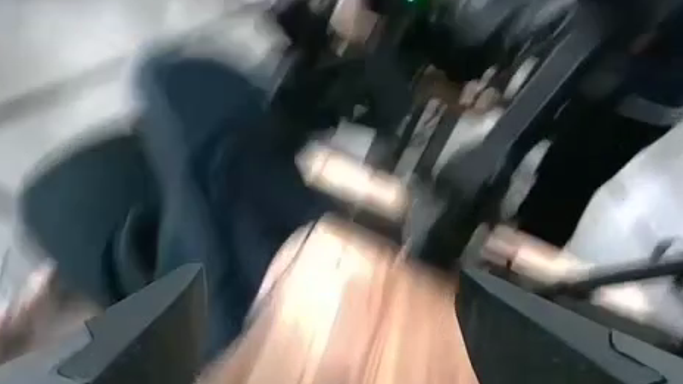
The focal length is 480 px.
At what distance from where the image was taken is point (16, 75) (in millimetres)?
2425

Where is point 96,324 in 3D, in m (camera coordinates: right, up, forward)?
(-0.038, -0.021, 0.070)

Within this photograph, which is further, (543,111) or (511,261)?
(511,261)

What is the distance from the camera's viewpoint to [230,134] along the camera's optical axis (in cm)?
35.3

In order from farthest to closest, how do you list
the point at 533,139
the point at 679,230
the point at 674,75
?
the point at 679,230 > the point at 674,75 > the point at 533,139

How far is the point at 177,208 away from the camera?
304mm

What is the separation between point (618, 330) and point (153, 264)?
68.9cm

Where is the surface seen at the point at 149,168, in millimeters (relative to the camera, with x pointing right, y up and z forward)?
(-170, 21, 408)

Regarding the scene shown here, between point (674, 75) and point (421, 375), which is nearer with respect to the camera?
point (421, 375)

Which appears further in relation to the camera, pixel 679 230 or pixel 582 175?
pixel 679 230

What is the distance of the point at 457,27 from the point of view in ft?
1.46

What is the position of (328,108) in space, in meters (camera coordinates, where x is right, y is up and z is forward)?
(-0.010, 0.064, 0.366)

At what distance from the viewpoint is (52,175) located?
344 millimetres

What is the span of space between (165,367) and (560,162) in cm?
254.6

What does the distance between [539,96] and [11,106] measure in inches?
96.10

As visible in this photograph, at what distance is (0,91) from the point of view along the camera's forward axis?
2238 millimetres

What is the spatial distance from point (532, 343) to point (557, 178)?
2.54m

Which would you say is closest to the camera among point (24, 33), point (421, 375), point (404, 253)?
point (421, 375)

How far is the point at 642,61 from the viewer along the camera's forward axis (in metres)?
2.15

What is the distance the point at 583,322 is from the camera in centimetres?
8.1

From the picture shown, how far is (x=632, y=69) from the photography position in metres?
2.18

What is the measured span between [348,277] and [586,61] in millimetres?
382

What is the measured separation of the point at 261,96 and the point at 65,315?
0.27 meters
